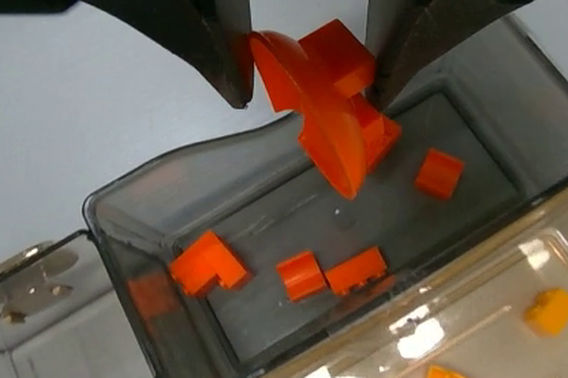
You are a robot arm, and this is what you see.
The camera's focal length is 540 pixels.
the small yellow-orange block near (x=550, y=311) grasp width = 14 mm
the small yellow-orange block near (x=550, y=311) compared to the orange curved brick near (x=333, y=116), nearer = the orange curved brick
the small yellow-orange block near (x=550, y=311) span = 20 mm
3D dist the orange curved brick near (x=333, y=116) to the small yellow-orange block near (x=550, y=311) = 129 mm
